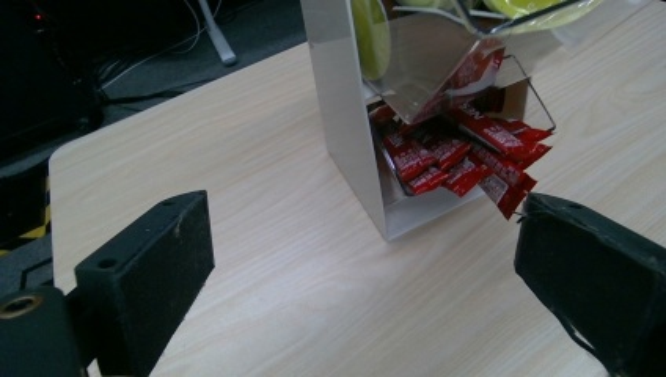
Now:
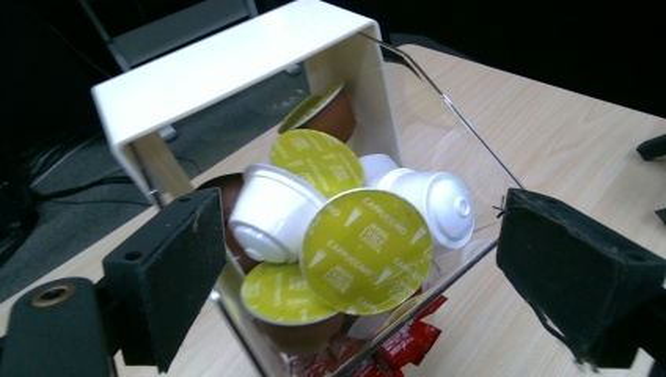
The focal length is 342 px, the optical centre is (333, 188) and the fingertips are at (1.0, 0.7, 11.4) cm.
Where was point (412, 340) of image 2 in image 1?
[519, 144]
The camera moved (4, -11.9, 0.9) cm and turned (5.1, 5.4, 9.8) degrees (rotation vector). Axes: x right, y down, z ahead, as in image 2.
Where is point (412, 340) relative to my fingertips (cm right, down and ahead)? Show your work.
Match in image 1: (519, 144)
Lens distortion: small
Without the rotation = (519, 144) rotated by (-5.1, -5.4, -9.8) degrees = (471, 149)
Disparity in y = 149 - 340 = -191 px
Pixels from centre = 149 - 188 = -39 px
Depth = (focal length * move down - pixels from centre * move ahead) / disparity = (342 * (-11.9) - (-39) * 0.9) / (-191) = (-4069.8 - (-35.1)) / (-191) = -4034.7 / (-191) = 21.1 cm
Right of the camera = (x - centre x) * depth / focal length = (412 - 333) * 21.1 / 342 = 4.9 cm
Down from the camera = (y - centre y) * depth / focal length = (340 - 188) * 21.1 / 342 = 9.4 cm
Offset = (right, down, depth) - fingertips = (4.9, 9.4, 21.1) - (1.0, 0.7, 11.4) = (3.9, 8.7, 9.7) cm
Between the fingers? no
